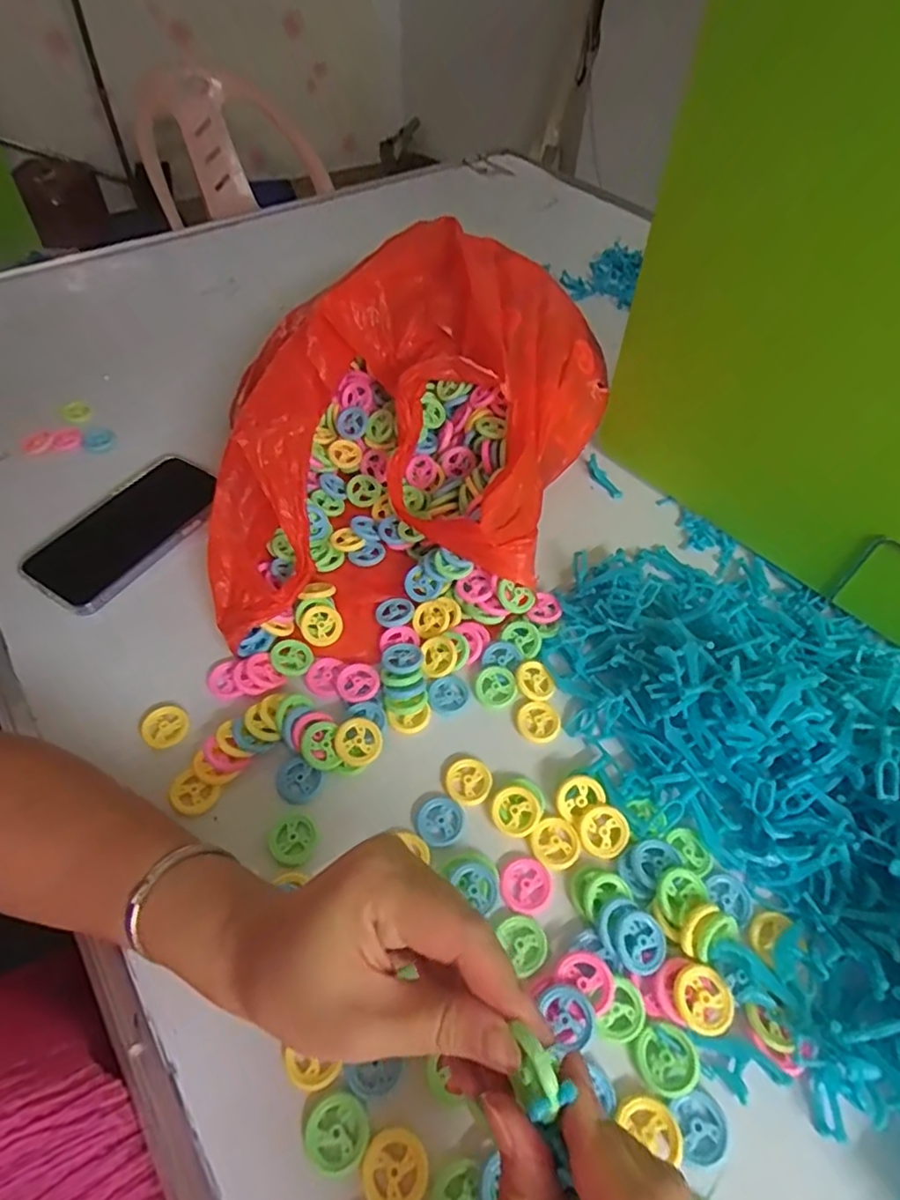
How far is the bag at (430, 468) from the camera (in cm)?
48.5
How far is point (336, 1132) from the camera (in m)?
0.279
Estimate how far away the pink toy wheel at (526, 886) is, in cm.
34.5
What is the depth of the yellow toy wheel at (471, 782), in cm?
38.1
